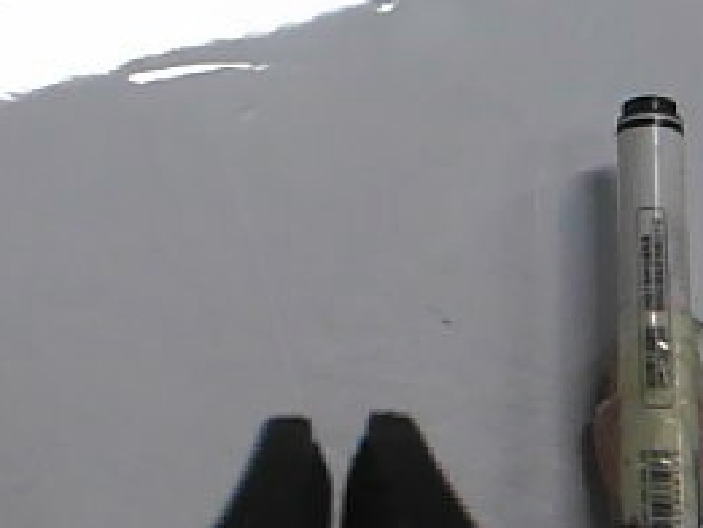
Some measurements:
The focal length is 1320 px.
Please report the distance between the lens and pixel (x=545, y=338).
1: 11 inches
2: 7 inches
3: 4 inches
1
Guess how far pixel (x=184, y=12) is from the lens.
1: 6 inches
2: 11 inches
2
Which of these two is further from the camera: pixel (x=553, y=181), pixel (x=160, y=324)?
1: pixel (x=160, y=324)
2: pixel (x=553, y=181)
2
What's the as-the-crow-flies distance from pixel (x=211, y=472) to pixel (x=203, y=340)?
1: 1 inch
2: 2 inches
1
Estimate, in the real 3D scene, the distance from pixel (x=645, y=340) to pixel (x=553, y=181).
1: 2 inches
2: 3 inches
1
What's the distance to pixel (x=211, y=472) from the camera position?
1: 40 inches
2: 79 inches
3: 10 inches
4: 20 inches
3
